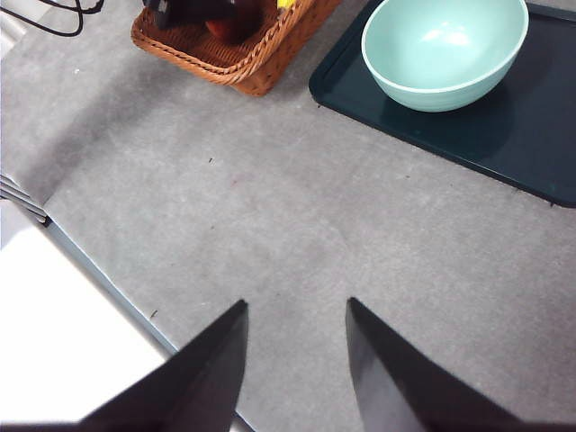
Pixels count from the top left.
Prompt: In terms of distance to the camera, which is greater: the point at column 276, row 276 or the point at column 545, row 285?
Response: the point at column 276, row 276

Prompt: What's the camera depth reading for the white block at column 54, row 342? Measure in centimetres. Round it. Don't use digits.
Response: thirty-eight centimetres

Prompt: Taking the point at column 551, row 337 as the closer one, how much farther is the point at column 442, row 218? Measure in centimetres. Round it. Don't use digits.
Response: five centimetres

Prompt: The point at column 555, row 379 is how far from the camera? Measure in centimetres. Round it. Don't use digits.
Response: twenty-five centimetres

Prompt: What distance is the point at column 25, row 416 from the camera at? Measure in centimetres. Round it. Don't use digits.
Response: thirty-six centimetres

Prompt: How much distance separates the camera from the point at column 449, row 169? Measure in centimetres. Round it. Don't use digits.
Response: thirty-three centimetres

